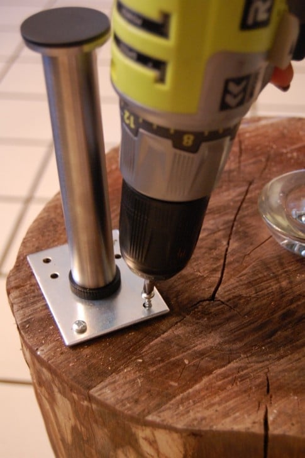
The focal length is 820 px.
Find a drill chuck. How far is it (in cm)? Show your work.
Pixel: (158, 233)
Opposite edges: (129, 267), (205, 196)
Apparent span = √((205 - 129)² + (267 - 196)²) = 104 px
Real span ≈ 5.7 cm
Distance = focal length · real span / apparent span = 820 · 5.7 / 104 = 44.9 cm
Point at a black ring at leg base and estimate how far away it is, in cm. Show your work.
Pixel: (95, 290)
Opposite edges: (72, 291), (119, 285)
Apparent span = √((119 - 72)² + (291 - 285)²) = 47 px
Real span ≈ 3.0 cm
Distance = focal length · real span / apparent span = 820 · 3.0 / 47 = 52.3 cm
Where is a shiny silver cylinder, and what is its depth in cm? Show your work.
Pixel: (78, 136)
Opposite edges: (63, 8), (95, 287)
Apparent span = √((95 - 63)² + (287 - 8)²) = 281 px
Real span ≈ 15.4 cm
Distance = focal length · real span / apparent span = 820 · 15.4 / 281 = 44.9 cm
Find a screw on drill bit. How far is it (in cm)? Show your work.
Pixel: (148, 293)
Opposite edges: (147, 308), (148, 279)
Apparent span = √((148 - 147)² + (308 - 279)²) = 29 px
Real span ≈ 1.7 cm
Distance = focal length · real span / apparent span = 820 · 1.7 / 29 = 48.1 cm
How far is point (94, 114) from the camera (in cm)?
44.6
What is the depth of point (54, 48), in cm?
41.1
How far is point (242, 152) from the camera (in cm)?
63.9
